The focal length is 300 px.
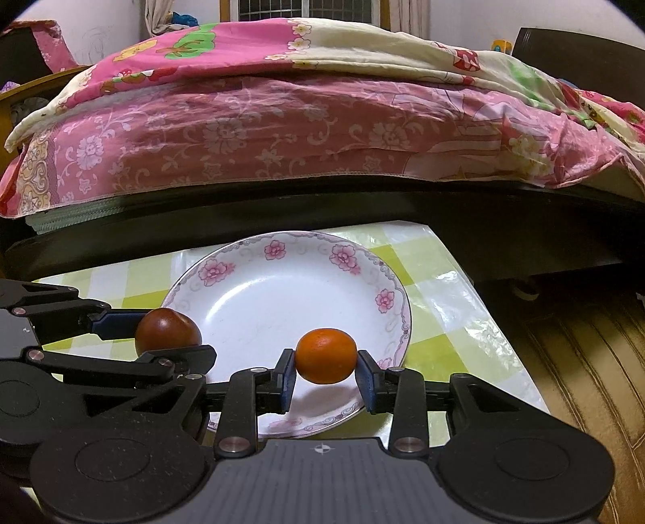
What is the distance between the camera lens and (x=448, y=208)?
324 millimetres

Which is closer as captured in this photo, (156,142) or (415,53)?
(156,142)

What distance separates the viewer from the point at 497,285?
0.674m

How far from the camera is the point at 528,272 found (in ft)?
1.381

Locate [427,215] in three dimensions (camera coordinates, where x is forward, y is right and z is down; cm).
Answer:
(32.7, 11.8, -8.0)

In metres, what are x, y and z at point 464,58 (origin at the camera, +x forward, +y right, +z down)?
(0.290, 0.191, -0.312)

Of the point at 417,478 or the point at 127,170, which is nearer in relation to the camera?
the point at 417,478

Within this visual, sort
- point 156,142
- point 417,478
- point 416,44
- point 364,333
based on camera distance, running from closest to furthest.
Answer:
point 417,478
point 364,333
point 156,142
point 416,44

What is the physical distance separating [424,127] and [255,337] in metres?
0.261

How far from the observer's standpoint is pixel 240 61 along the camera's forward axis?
0.242m

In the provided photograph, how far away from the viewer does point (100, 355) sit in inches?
8.09

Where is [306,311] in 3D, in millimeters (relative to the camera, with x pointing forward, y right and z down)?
(235, -15, 21)

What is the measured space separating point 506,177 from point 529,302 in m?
0.466

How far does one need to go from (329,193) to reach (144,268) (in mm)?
214

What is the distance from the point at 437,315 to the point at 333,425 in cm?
13.4

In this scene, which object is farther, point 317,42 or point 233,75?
point 317,42

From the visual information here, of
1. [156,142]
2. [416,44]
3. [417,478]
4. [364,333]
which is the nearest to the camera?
[417,478]

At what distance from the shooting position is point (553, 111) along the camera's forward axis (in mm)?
332

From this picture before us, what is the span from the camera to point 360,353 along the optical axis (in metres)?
0.136

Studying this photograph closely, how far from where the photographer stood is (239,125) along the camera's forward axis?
9.86 inches

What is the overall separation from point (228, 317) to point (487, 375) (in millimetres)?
205

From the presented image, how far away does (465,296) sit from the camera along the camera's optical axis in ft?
0.795

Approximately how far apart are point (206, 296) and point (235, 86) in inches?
8.46
